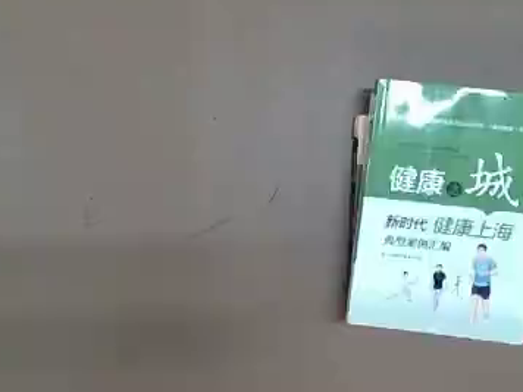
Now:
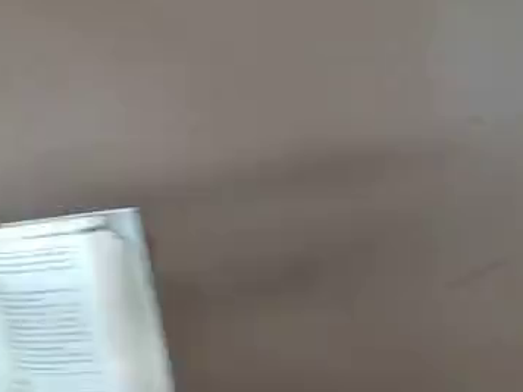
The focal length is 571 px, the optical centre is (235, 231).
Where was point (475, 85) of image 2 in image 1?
[216, 94]
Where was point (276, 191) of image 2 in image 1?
[71, 152]
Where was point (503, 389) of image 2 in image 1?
[221, 312]
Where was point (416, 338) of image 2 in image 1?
[165, 272]
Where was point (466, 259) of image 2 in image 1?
[202, 214]
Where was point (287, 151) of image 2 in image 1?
[83, 123]
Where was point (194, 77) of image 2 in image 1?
[16, 56]
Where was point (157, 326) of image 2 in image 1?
out of view
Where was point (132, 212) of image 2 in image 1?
out of view
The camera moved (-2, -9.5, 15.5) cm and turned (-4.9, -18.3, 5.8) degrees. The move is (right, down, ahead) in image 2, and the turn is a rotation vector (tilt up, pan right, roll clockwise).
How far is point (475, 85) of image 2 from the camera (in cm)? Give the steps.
Same point in image 1: (216, 94)
Lens distortion: small
With the camera's turn undone = (216, 94) rotated by (4.9, 18.3, -5.8) degrees = (387, 28)
Disparity in x = 387 - 475 = -88 px
Pixels from centre = 387 - 235 = 152 px
Depth = (focal length * move right - pixels from centre * move ahead) / disparity = (571 * (-2) - 152 * 15.5) / (-88) = (-1142 - 2356) / (-88) = -3498 / (-88) = 39.8 cm
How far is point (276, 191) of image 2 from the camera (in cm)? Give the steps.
Same point in image 1: (71, 152)
Lens distortion: small
With the camera's turn undone = (71, 152) rotated by (4.9, 18.3, -5.8) degrees = (247, 113)
Disparity in y = 113 - 191 = -78 px
Pixels from centre = 113 - 231 = -118 px
Depth = (focal length * move down - pixels from centre * move ahead) / disparity = (571 * (-9.5) - (-118) * 15.5) / (-78) = (-5424.5 - (-1829)) / (-78) = -3595.5 / (-78) = 46.1 cm
